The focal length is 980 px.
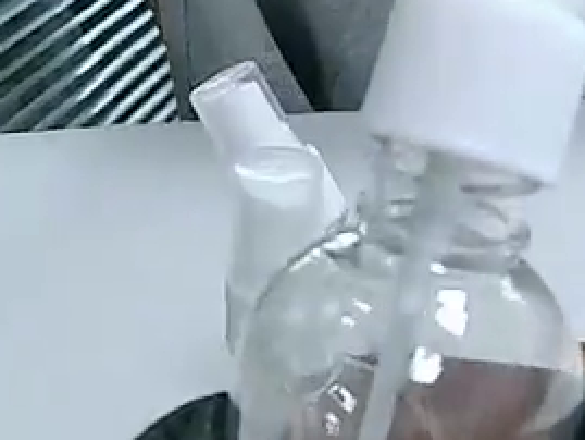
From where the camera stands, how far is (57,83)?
1.076 m

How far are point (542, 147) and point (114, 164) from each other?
48.7cm

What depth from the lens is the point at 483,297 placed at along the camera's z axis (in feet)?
0.369

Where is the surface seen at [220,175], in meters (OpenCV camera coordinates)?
(-0.037, -0.023, 0.529)

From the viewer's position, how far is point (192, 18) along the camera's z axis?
0.566 metres

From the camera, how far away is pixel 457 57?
10.1 centimetres

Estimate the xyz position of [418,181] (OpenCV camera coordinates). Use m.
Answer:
(0.014, -0.004, 0.107)

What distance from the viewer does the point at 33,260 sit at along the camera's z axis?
50.3 centimetres

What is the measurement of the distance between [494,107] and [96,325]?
35.9 cm

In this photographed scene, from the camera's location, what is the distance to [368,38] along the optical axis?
0.520 metres

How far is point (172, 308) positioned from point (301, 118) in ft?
0.536

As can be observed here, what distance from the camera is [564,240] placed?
40.4 centimetres

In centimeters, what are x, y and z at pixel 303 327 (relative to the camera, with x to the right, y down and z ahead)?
(0.1, 1.3, 11.9)

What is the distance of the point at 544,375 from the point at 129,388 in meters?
0.297

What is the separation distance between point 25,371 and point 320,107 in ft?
0.764

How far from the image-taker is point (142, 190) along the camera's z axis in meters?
0.537

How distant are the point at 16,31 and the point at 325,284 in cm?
97.6

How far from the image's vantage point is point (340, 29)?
0.526 meters
